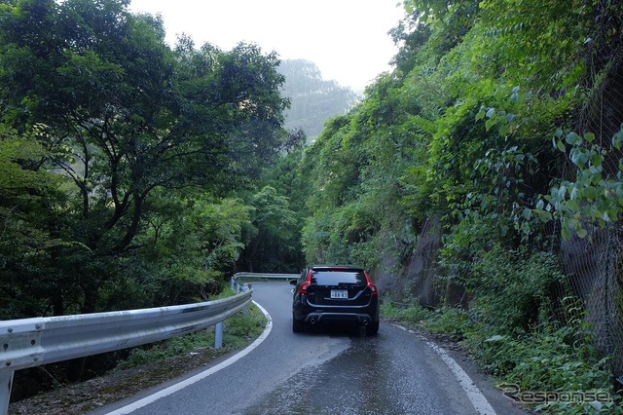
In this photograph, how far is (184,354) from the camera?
7238 millimetres

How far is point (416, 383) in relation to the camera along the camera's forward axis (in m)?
5.63

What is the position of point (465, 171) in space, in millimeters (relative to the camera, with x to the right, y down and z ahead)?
(2514, -579, 7434)

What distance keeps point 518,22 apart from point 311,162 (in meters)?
22.9

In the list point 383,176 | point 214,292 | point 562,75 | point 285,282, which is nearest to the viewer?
point 562,75

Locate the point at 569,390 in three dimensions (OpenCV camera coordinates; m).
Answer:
(2.64, 1.86, 4.66)

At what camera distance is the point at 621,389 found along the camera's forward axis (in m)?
4.55

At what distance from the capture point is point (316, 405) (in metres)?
4.66

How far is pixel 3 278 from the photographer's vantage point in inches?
403

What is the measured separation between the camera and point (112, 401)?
442 centimetres

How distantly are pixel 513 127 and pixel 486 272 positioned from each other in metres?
2.90

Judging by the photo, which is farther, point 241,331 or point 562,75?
point 241,331

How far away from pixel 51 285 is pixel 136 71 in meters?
5.50

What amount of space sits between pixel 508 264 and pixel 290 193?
44.8m

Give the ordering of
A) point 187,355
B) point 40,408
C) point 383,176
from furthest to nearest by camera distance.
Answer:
point 383,176, point 187,355, point 40,408

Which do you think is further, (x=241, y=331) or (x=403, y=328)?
(x=403, y=328)

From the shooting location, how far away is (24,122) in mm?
10266

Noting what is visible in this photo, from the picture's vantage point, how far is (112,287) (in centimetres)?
1244

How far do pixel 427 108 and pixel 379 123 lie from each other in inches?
145

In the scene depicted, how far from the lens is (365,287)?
30.3 feet

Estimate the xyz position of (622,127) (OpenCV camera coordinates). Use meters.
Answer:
(2.15, -0.55, 3.15)

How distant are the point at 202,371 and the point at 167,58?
326 inches

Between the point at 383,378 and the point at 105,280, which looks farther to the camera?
the point at 105,280
